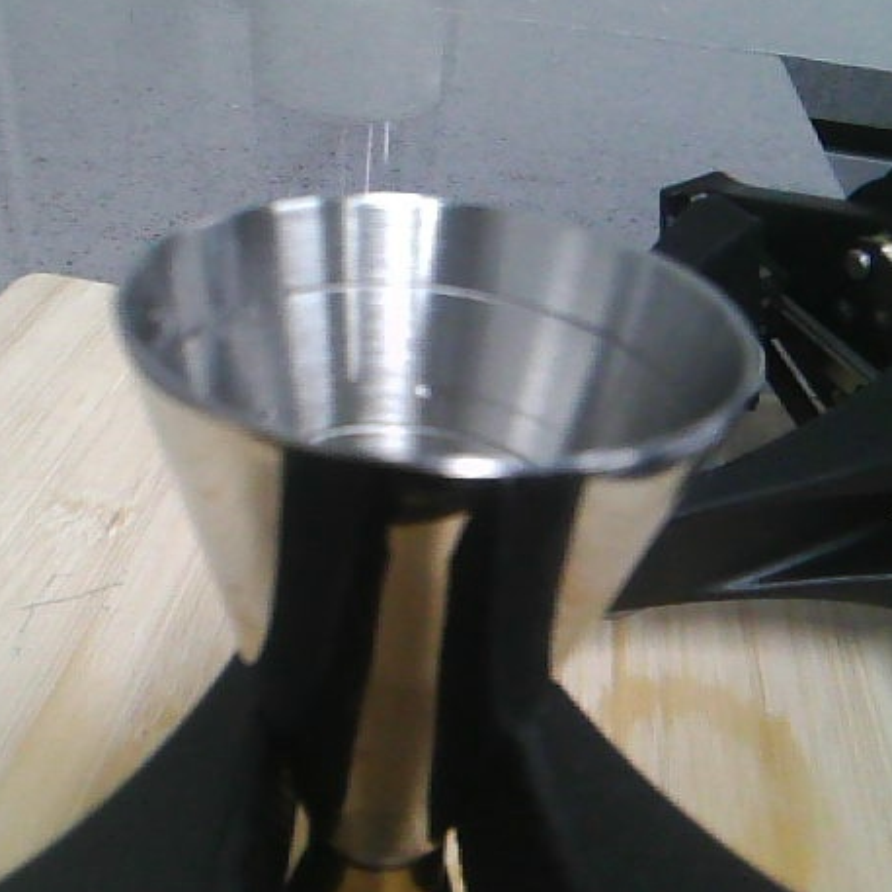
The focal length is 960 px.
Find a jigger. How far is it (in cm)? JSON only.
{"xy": [438, 414], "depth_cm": 9.5}
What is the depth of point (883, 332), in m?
0.211
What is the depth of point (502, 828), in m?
0.086
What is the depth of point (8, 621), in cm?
19.7
